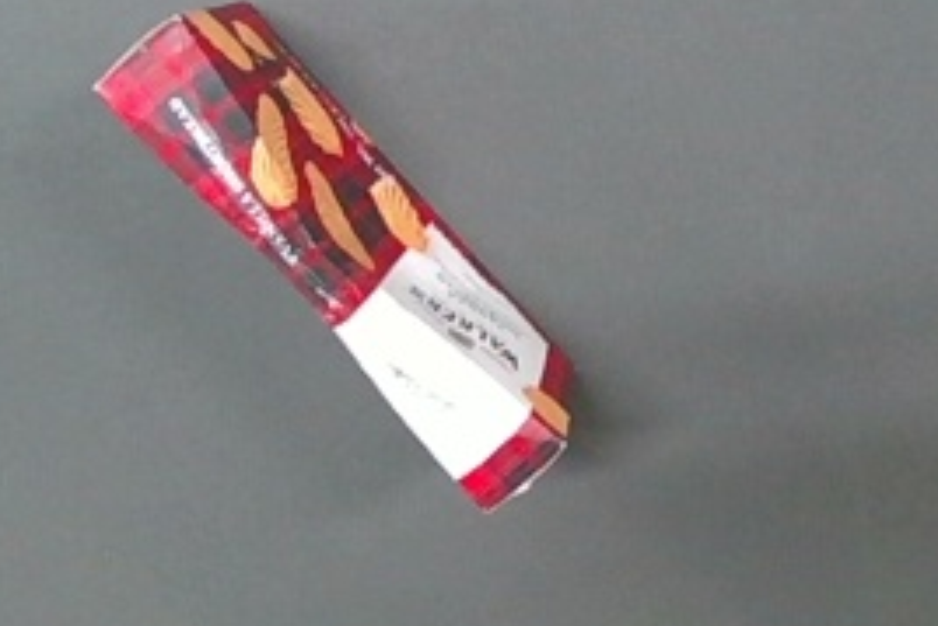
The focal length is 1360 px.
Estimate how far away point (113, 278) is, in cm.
59.4
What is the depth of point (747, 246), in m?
0.589
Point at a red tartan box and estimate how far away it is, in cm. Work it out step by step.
Location: (215, 92)
Opposite edges: (157, 30), (553, 459)
Apparent size = sqrt((553 - 157)^2 + (459 - 30)^2) = 584 px
Actual size ≈ 21.1 cm
Distance = focal length * actual size / apparent size = 1360 * 21.1 / 584 = 49.1 cm
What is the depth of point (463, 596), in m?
0.620
